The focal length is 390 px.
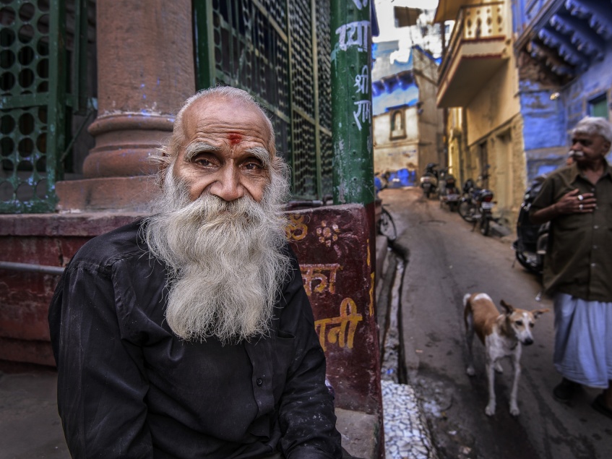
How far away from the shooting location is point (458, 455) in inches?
96.7

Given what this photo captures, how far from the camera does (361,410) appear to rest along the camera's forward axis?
213 cm

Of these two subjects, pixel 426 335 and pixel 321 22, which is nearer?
pixel 426 335

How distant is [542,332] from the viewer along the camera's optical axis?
4074 millimetres

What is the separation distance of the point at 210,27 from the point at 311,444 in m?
2.96

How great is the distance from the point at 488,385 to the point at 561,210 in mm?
1477

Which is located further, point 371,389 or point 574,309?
point 574,309

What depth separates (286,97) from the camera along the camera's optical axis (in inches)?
200

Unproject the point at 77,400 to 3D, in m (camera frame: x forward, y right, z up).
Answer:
(1.04, -0.58, -0.44)

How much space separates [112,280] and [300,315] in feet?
2.09

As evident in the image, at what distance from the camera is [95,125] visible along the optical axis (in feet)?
8.63

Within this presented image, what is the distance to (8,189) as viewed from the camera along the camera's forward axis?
4.35 metres

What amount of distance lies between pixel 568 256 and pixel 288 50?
3980 millimetres

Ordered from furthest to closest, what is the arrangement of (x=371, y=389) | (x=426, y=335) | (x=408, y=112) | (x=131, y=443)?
(x=408, y=112) > (x=426, y=335) > (x=371, y=389) > (x=131, y=443)

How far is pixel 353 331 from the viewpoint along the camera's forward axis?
6.97 ft

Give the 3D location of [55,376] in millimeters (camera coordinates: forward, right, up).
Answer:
(2527, -1548, -916)

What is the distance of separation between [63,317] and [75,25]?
106 inches

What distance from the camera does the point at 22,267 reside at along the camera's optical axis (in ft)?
7.31

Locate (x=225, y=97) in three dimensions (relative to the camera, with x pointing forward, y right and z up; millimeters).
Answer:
(1399, -280, 466)

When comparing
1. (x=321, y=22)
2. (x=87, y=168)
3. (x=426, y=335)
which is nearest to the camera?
(x=87, y=168)

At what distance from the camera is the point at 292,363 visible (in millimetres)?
1369

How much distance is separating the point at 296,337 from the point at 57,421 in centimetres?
154

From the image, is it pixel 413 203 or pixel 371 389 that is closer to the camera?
pixel 371 389
